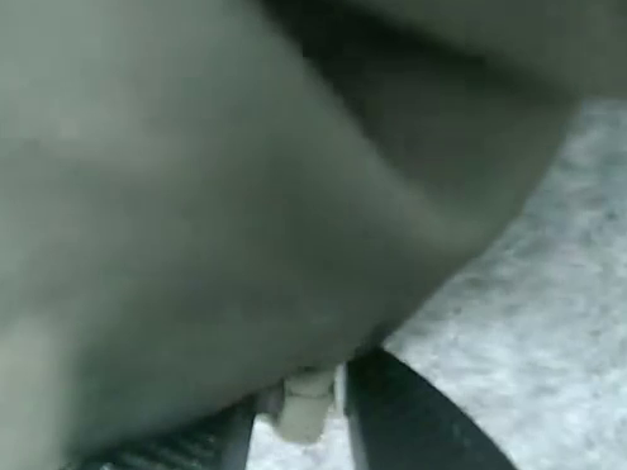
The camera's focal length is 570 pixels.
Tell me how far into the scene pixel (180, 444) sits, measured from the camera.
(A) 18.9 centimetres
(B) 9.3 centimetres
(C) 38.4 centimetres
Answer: (B) 9.3 centimetres
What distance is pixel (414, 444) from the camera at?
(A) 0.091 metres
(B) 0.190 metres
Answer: (A) 0.091 metres
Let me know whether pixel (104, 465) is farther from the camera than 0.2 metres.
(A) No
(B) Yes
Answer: (A) No
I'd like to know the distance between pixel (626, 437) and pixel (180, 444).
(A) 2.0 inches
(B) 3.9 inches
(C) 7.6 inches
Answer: (B) 3.9 inches
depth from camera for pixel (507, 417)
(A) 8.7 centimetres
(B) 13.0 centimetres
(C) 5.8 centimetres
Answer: (B) 13.0 centimetres
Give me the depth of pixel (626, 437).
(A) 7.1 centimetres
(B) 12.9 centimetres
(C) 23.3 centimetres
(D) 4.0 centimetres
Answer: (B) 12.9 centimetres
